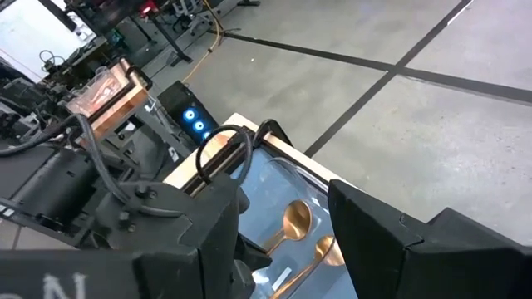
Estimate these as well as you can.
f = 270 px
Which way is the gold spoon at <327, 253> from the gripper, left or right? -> Relative to the gripper, the gold spoon at <327, 253> is on the right.
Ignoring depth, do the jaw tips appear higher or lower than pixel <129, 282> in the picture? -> The jaw tips are higher in the picture.
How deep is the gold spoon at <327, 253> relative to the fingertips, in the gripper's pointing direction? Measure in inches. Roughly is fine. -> Measured along the approach axis, the fingertips are short of the gold spoon at <327, 253> by 8 inches.
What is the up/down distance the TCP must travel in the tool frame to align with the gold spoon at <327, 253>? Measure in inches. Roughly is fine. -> The up/down offset of the gold spoon at <327, 253> from the tool axis, in the tool frame, is 9 inches down.
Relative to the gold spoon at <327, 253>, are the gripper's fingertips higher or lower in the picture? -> In the picture, the gripper's fingertips appear higher than the gold spoon at <327, 253>.
